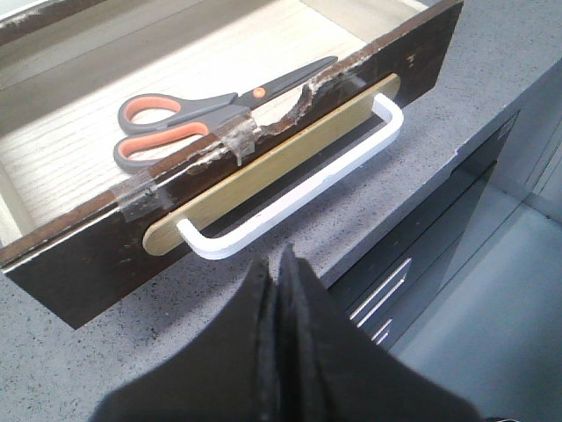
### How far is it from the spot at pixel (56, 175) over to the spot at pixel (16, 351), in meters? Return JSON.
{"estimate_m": 0.162}

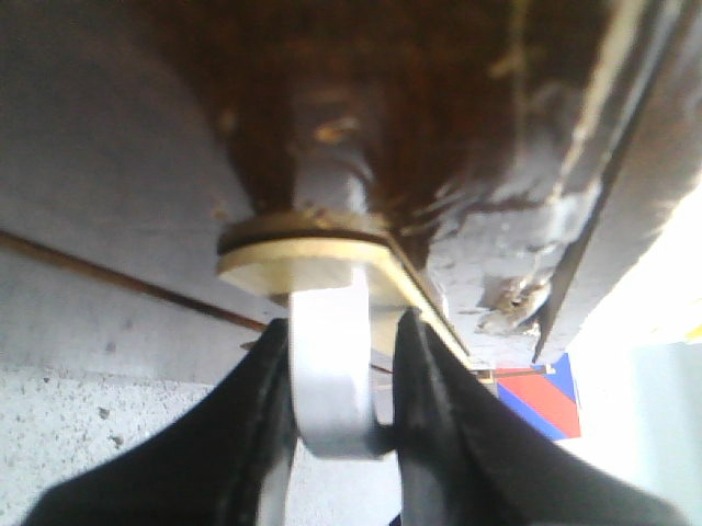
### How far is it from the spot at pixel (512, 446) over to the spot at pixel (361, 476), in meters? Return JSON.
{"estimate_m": 0.621}

